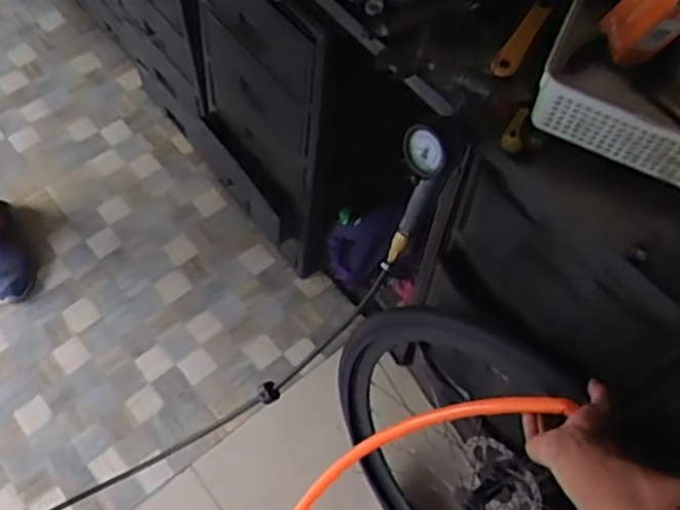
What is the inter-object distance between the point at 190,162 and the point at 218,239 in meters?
0.239

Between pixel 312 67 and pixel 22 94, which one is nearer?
pixel 312 67

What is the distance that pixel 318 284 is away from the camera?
5.241 feet

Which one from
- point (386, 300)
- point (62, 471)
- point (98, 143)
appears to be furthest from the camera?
point (98, 143)

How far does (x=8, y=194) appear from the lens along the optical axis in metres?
1.694

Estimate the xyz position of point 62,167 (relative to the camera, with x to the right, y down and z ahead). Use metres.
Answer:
(-0.684, -0.217, 1.730)

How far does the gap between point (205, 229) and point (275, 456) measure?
1.864 ft

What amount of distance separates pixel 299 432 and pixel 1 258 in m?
0.765

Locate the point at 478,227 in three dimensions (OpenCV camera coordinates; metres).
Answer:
(0.189, -0.037, 0.959)

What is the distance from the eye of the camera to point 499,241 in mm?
935

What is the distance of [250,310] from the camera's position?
5.203 ft

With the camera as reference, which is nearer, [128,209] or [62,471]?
[62,471]

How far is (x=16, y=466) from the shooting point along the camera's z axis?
1395mm

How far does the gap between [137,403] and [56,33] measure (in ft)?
3.646

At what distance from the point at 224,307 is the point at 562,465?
1.006 meters

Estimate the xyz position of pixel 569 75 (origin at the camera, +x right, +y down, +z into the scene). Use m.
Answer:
(0.252, -0.197, 0.771)

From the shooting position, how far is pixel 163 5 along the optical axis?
4.483 feet

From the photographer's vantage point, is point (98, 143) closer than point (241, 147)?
No

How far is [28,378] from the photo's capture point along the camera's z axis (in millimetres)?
1479

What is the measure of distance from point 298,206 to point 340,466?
1.774 ft

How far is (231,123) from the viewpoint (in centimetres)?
144.2

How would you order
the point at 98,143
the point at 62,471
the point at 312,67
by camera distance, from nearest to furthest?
1. the point at 312,67
2. the point at 62,471
3. the point at 98,143

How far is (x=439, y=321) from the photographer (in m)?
0.991
